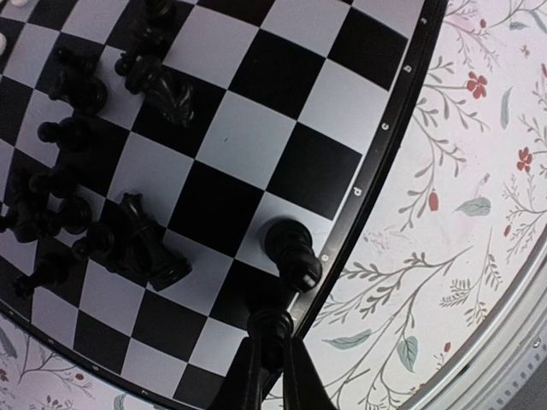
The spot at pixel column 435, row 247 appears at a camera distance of 6 in.
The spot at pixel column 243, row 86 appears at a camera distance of 4 in.
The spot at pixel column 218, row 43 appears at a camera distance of 4 in.
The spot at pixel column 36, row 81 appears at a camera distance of 4 in.
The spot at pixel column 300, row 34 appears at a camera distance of 4 in.
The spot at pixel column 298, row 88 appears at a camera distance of 5 in.
